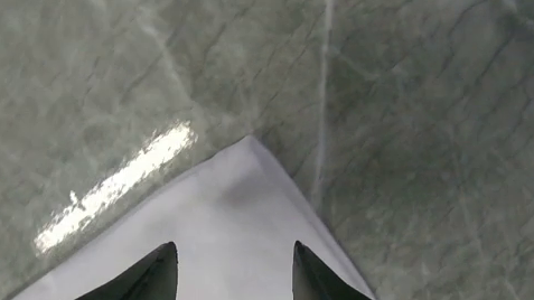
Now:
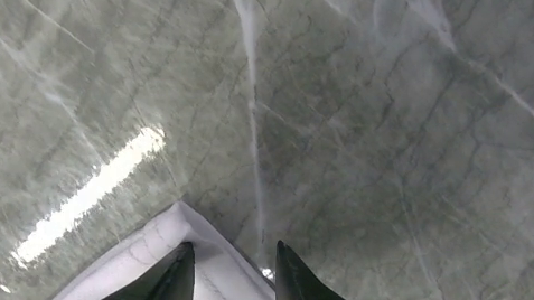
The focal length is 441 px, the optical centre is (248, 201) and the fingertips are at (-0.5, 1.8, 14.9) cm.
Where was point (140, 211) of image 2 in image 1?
[212, 141]
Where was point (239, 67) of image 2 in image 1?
[317, 13]
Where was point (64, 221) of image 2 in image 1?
[141, 145]
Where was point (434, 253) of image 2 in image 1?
[478, 202]
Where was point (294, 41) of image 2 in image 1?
out of view
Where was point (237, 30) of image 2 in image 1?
out of view
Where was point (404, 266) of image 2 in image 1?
[448, 213]
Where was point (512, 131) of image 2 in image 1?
out of view
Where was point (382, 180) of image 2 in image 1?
[435, 128]
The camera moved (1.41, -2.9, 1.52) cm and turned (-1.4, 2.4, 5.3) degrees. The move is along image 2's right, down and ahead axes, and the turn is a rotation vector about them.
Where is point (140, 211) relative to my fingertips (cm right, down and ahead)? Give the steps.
Match in image 1: (212, 141)
Lens distortion: small
Without the rotation = (212, 141) rotated by (1.4, -2.4, -5.3) degrees = (187, 134)
Parallax in y = 134 - 211 = -77 px
Pixels from centre = 134 - 201 = -67 px
Depth = (focal length · move down - pixels from centre · move ahead) / parallax = (441 · (-2.9) - (-67) · 1.52) / (-77) = (-1278.9 - (-101.84)) / (-77) = -1177.06 / (-77) = 15.3 cm
Right of the camera = (x - centre x) · depth / focal length = (140 - 248) · 15.3 / 441 = -3.7 cm
Down from the camera = (y - centre y) · depth / focal length = (211 - 201) · 15.3 / 441 = 0.3 cm
Offset = (right, down, depth) - fingertips = (-3.7, 0.3, 15.3) - (-0.5, 1.8, 14.9) = (-3.2, -1.5, 0.4) cm
Between the fingers? maybe
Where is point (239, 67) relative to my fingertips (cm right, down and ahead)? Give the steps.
Match in image 1: (317, 13)
Lens distortion: small
Without the rotation = (317, 13) rotated by (1.4, -2.4, -5.3) degrees = (281, -4)
Parallax in y = -4 - 67 = -71 px
Pixels from centre = -4 - 201 = -205 px
Depth = (focal length · move down - pixels from centre · move ahead) / parallax = (441 · (-2.9) - (-205) · 1.52) / (-71) = (-1278.9 - (-311.6)) / (-71) = -967.3 / (-71) = 13.6 cm
Right of the camera = (x - centre x) · depth / focal length = (239 - 248) · 13.6 / 441 = -0.3 cm
Down from the camera = (y - centre y) · depth / focal length = (67 - 201) · 13.6 / 441 = -4.1 cm
Offset = (right, down, depth) - fingertips = (-0.3, -4.1, 13.6) - (-0.5, 1.8, 14.9) = (0.2, -5.9, -1.3) cm
Between the fingers? no
